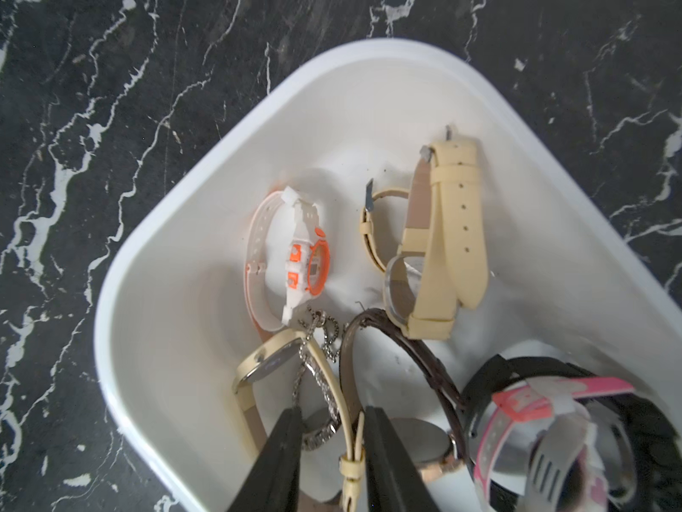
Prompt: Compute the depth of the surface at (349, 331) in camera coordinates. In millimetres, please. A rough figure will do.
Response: 150 mm

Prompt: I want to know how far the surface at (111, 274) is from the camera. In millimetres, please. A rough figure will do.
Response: 92 mm

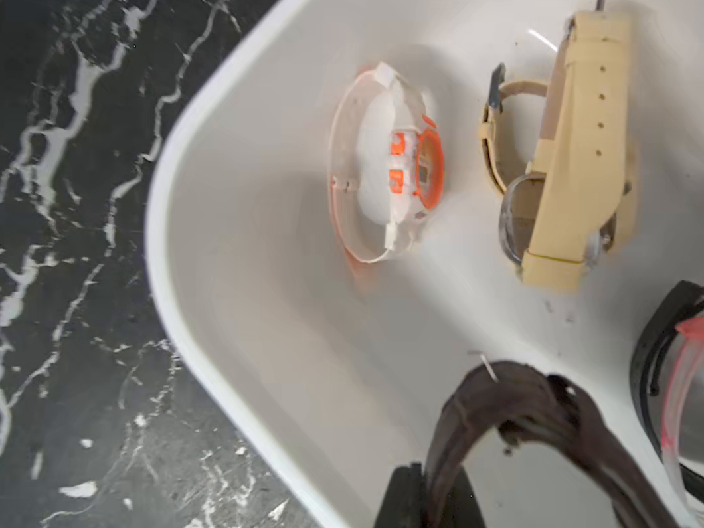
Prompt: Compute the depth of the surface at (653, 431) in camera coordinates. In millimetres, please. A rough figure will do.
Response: 137 mm

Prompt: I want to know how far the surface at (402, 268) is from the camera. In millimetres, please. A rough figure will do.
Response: 176 mm

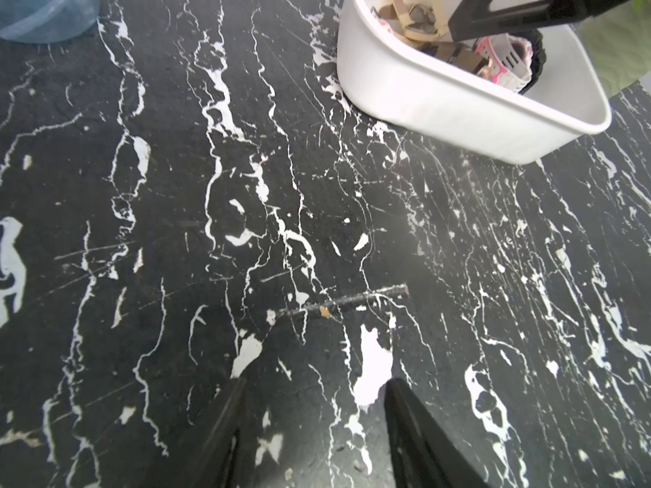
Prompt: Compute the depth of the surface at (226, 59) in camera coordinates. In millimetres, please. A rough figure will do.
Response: 207 mm

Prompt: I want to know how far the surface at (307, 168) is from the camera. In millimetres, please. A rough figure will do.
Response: 197 mm

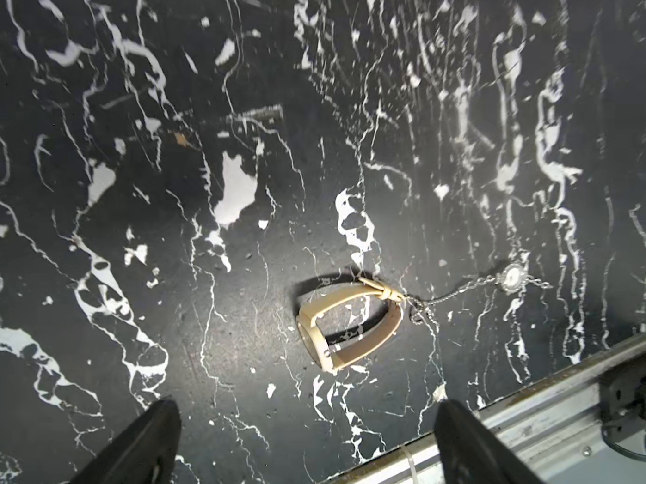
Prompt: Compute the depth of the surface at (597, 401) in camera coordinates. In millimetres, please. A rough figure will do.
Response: 315 mm

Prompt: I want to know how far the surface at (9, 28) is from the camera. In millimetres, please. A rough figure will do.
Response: 146 mm

